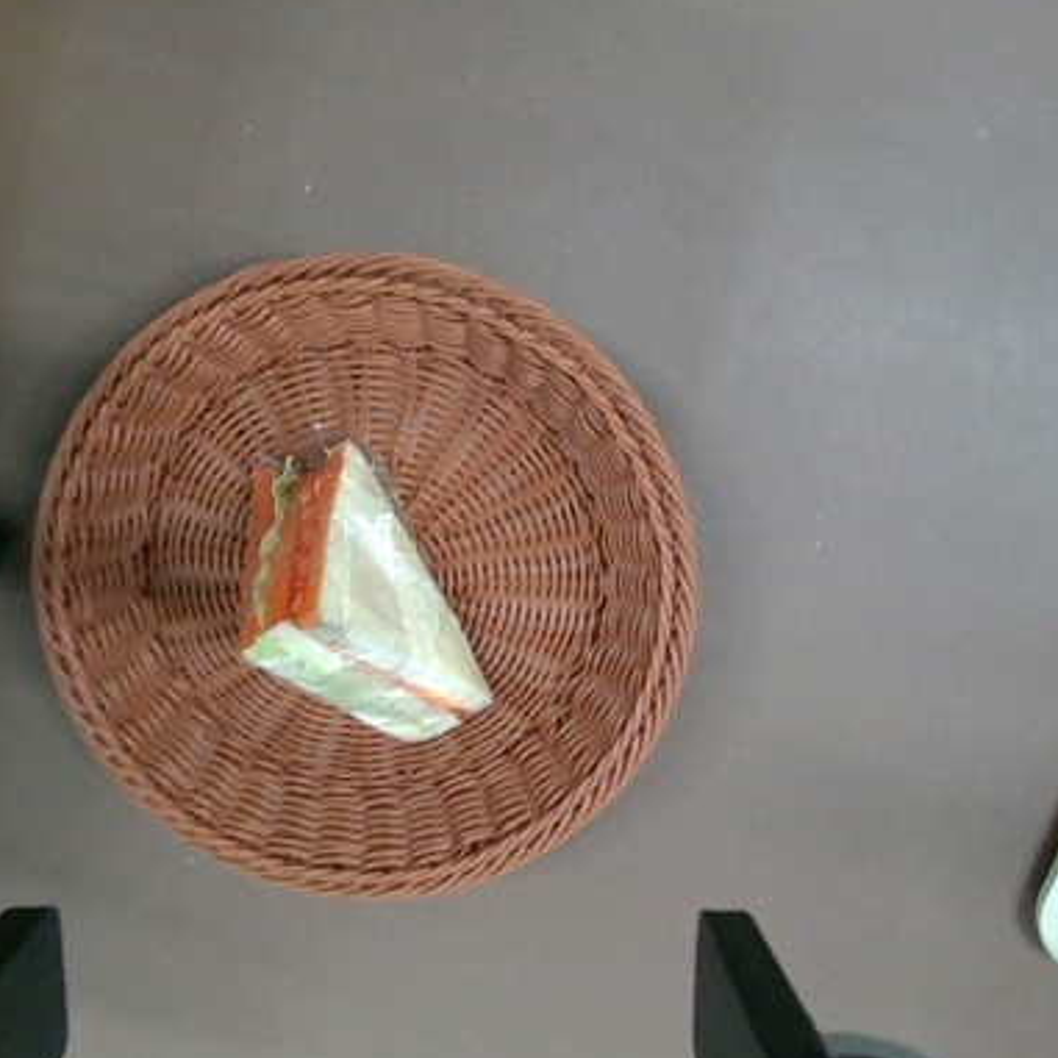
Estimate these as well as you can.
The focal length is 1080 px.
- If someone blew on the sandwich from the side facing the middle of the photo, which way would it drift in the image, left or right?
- left
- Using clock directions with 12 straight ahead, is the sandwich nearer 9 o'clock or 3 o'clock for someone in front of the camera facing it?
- 3 o'clock
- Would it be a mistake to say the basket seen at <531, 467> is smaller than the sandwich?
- yes
